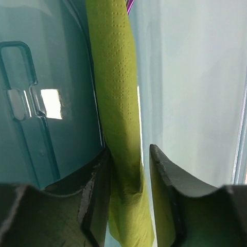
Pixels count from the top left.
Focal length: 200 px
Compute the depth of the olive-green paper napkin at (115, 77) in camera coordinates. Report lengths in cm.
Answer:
10.6
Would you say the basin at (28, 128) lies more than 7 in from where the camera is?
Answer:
no
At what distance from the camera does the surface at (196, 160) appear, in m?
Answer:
0.282
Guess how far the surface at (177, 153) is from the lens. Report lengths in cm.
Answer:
23.7
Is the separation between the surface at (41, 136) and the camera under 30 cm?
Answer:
yes
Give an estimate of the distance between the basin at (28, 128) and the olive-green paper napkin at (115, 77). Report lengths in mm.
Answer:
52
